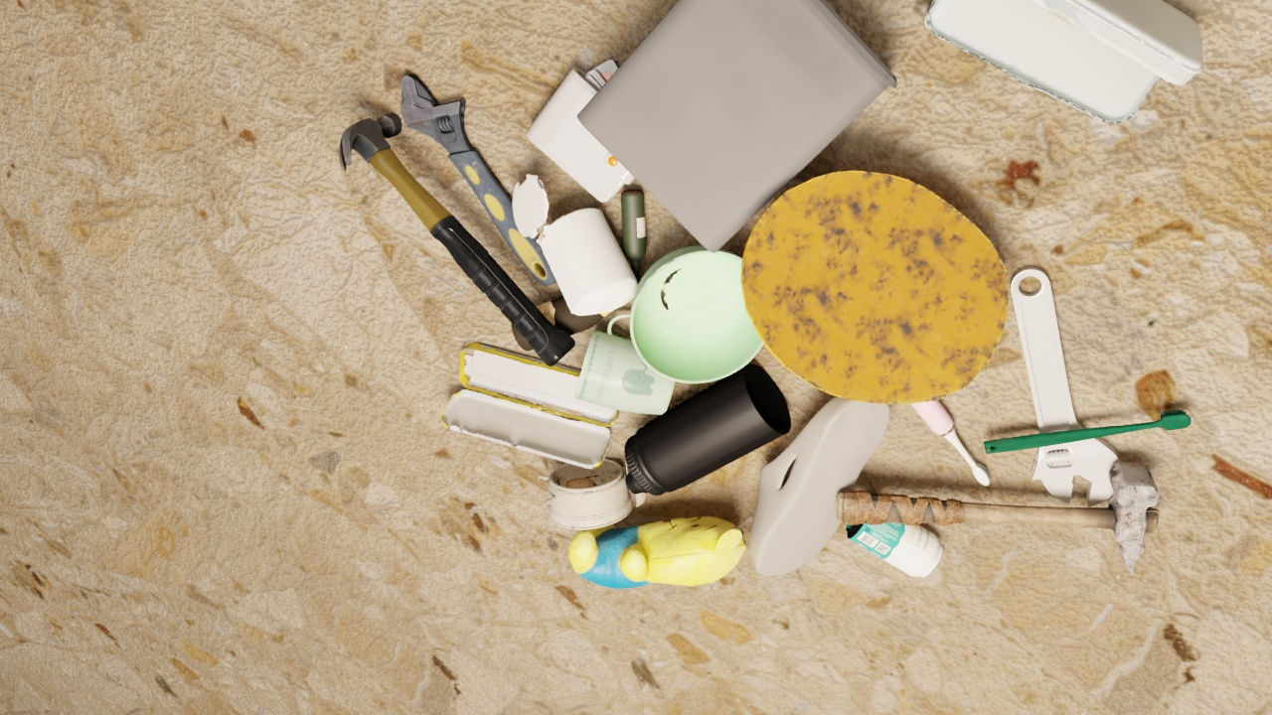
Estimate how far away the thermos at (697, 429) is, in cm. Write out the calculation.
Opposite edges: (626, 478), (782, 392)
Physical span parallel to the image plane ≈ 20.3 cm
Apparent span = sqrt((782 - 626)^2 + (478 - 392)^2) = 178 px
Focal length ≈ 910 px
Depth = focal length * physical span / apparent span = 910 * 20.3 / 178 = 103.8 cm
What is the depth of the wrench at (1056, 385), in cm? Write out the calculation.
Opposite edges: (1037, 267), (1065, 501)
Physical span parallel to the image plane ≈ 24.1 cm
Apparent span = sqrt((1065 - 1037)^2 + (501 - 267)^2) = 236 px
Depth = focal length * physical span / apparent span = 910 * 24.1 / 236 = 92.9 cm
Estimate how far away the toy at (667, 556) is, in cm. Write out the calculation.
Opposite edges: (568, 558), (746, 549)
Physical span parallel to the image plane ≈ 21.3 cm
Apparent span = sqrt((746 - 568)^2 + (558 - 549)^2) = 178 px
Depth = focal length * physical span / apparent span = 910 * 21.3 / 178 = 108.9 cm
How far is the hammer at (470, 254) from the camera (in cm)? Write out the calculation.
Opposite edges: (353, 124), (574, 346)
Physical span parallel to the image plane ≈ 33.7 cm
Apparent span = sqrt((574 - 353)^2 + (346 - 124)^2) = 313 px
Depth = focal length * physical span / apparent span = 910 * 33.7 / 313 = 98.0 cm
